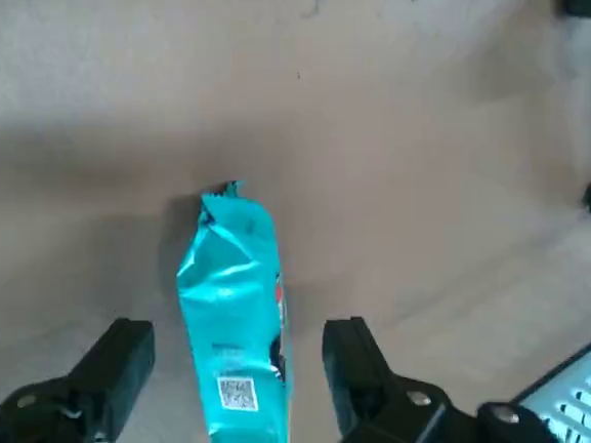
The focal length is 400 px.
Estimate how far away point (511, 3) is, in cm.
23.2
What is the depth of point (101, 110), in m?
0.157
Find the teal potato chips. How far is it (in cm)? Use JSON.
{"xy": [235, 300], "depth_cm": 14.6}
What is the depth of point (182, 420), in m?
0.200
